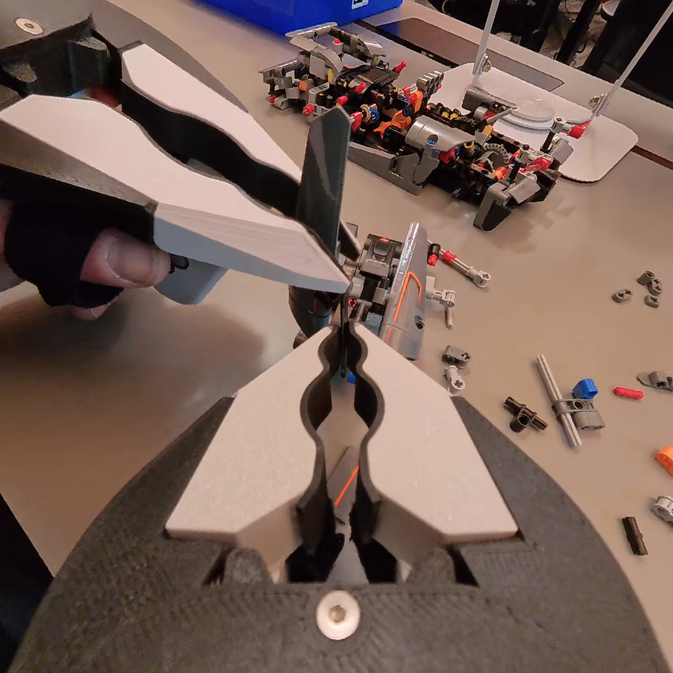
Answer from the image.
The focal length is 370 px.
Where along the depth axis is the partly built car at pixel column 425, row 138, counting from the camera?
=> Seen from the camera, the partly built car at pixel column 425, row 138 lies at a depth of 11in.
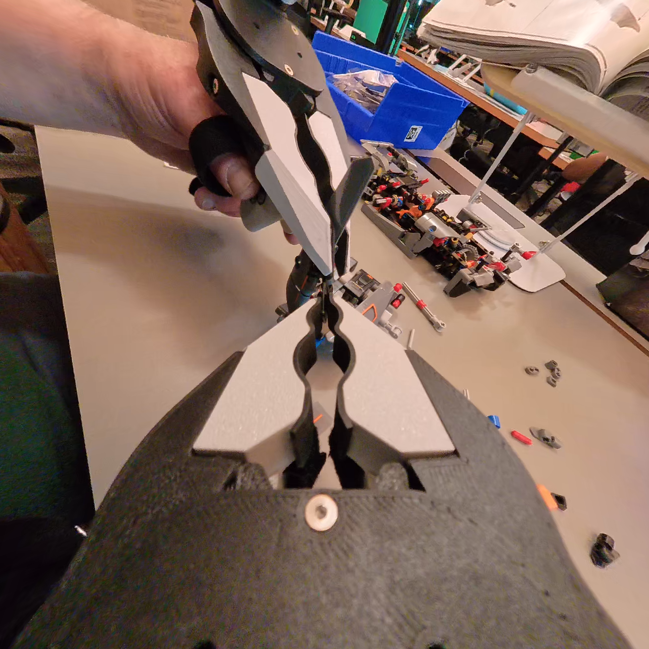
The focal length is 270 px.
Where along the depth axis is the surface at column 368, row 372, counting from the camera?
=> Seen from the camera, the surface at column 368, row 372 lies at a depth of 3in.
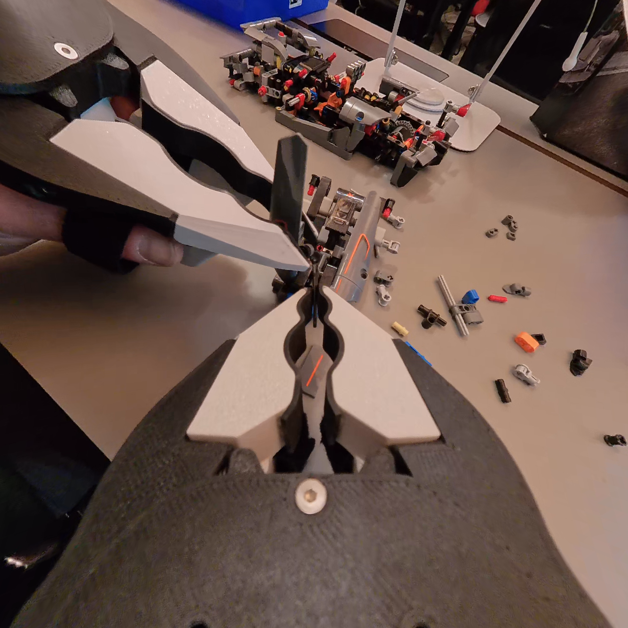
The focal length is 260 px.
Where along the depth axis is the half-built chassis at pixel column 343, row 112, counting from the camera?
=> Seen from the camera, the half-built chassis at pixel column 343, row 112 lies at a depth of 10in.
